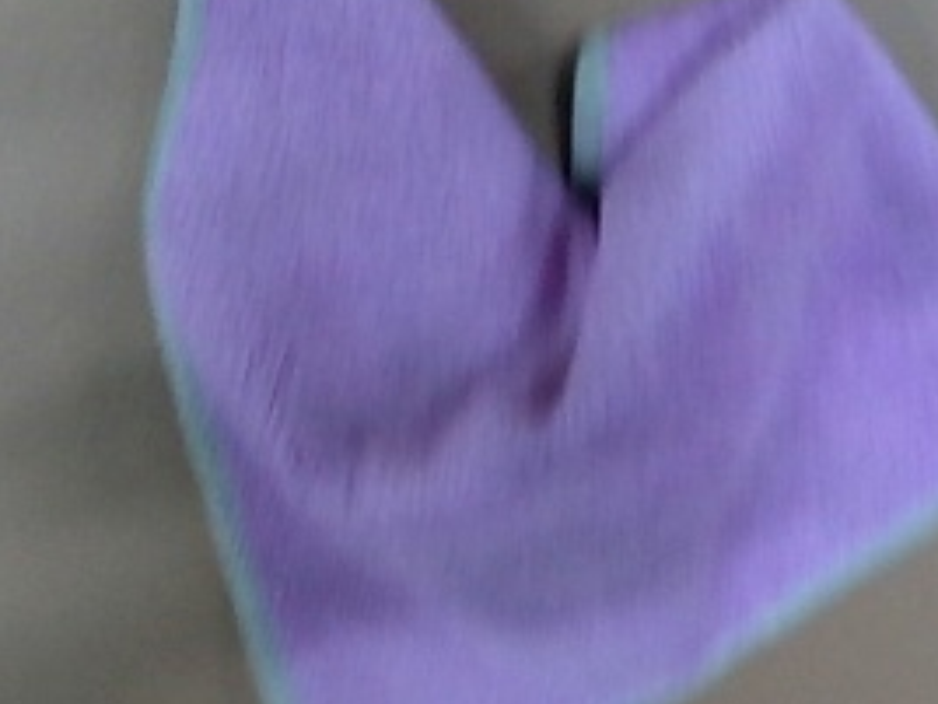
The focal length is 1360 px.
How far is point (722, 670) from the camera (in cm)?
29.5
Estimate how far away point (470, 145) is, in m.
0.261
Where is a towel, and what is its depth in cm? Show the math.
Pixel: (547, 432)
Edge pixels: (152, 288), (896, 77)
Span in the image = √((896 − 152)² + (288 − 77)²) = 773 px
True span ≈ 15.1 cm
Depth = focal length × true span ÷ span in the image = 1360 × 15.1 ÷ 773 = 26.6 cm
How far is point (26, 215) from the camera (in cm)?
26.9
